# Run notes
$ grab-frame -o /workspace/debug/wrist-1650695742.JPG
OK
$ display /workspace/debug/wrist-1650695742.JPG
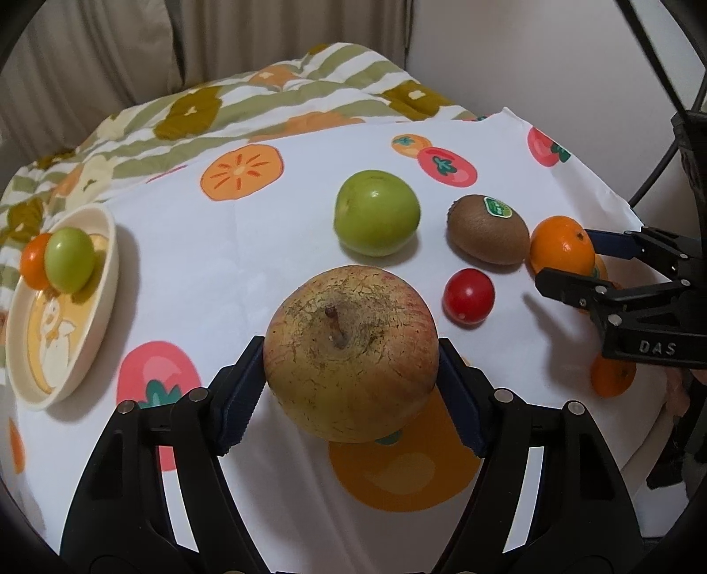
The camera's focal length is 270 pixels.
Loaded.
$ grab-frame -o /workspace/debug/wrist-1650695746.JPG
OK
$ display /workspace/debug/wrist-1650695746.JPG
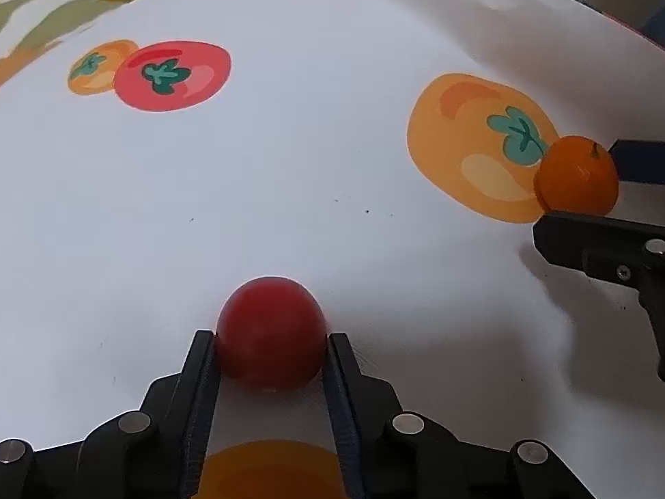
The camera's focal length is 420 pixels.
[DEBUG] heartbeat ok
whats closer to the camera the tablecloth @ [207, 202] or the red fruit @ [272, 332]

the red fruit

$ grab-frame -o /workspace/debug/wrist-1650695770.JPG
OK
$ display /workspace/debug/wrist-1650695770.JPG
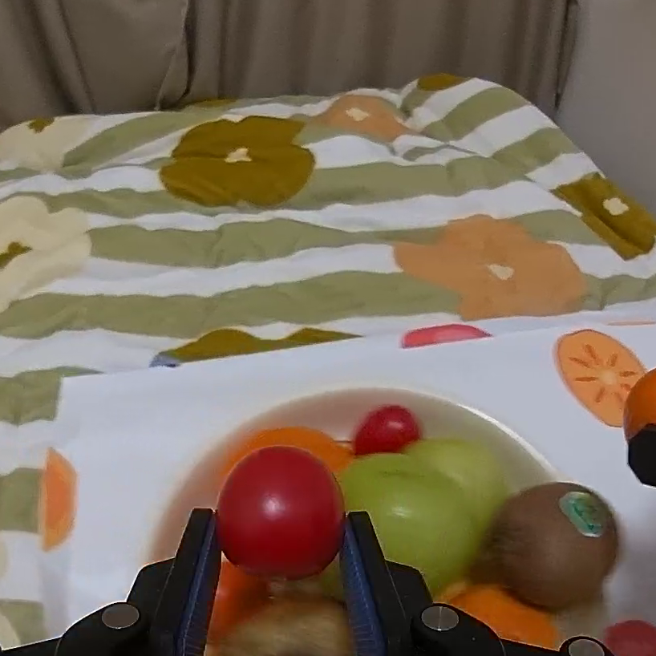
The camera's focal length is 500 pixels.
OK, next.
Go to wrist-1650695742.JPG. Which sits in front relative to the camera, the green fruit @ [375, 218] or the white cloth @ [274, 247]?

the green fruit

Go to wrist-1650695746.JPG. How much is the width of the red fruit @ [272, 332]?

roughly 31 mm

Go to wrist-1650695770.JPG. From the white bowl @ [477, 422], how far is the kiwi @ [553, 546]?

roughly 90 mm

